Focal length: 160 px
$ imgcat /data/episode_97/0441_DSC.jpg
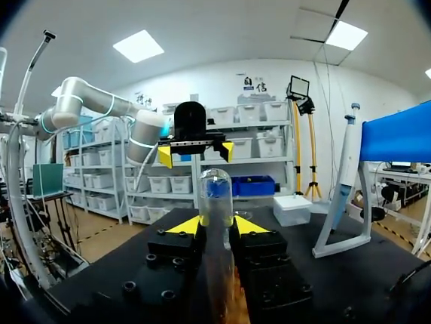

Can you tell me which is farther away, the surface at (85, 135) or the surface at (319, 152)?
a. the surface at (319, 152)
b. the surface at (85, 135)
b
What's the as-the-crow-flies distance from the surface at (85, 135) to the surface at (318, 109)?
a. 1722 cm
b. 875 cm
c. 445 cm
c
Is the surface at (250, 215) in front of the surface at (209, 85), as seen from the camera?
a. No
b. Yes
b
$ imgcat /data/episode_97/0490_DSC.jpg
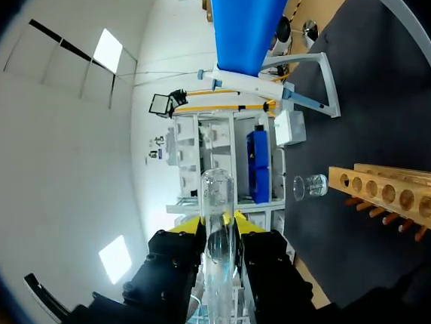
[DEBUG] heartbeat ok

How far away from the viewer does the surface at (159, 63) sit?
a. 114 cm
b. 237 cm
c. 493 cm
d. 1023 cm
b
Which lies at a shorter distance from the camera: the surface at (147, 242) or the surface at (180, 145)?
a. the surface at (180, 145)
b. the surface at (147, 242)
a
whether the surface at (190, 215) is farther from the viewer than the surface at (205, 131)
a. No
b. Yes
b
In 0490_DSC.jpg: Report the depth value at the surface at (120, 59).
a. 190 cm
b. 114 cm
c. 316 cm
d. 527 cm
a
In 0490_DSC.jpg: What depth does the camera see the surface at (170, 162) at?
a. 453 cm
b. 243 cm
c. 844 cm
b
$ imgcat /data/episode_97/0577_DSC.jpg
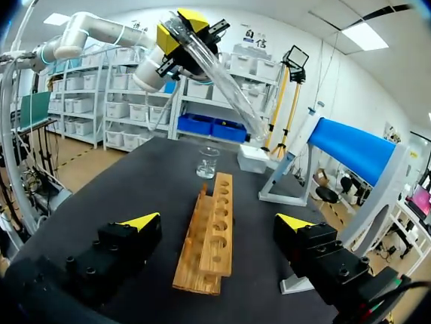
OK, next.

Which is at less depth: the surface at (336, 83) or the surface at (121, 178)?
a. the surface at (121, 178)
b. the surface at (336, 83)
a
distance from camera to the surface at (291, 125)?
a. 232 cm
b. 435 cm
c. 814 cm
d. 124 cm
a
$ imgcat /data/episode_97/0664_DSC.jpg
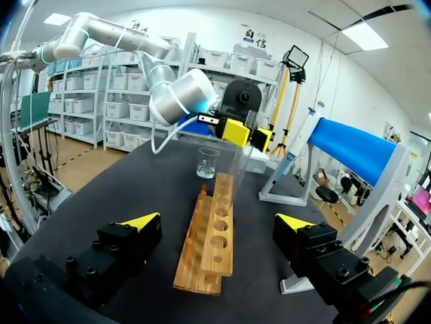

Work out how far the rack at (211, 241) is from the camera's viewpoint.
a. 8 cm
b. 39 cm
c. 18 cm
c
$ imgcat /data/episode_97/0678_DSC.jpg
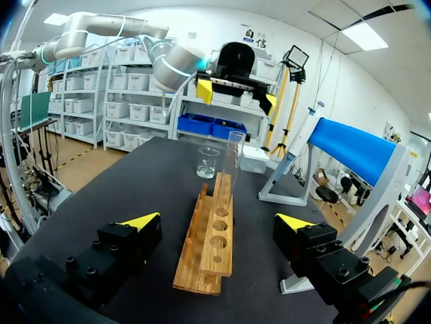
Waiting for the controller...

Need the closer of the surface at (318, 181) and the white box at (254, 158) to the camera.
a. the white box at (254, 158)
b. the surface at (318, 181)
a
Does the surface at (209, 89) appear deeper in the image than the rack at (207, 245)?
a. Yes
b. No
a
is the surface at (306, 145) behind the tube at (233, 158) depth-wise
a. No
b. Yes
b
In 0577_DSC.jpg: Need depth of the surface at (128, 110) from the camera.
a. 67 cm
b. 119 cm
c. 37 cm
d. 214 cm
d
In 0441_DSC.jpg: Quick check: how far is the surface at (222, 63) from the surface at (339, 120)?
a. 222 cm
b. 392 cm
a
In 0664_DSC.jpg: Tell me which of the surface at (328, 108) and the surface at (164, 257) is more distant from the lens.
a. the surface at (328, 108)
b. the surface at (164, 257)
a
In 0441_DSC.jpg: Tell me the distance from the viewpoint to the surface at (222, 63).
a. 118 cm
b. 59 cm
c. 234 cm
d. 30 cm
c
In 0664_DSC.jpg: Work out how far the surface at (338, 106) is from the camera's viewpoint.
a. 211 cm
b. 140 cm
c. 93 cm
a
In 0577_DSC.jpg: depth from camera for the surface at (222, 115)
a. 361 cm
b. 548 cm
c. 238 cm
c
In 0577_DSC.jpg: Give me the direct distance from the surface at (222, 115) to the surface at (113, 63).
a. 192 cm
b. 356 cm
a
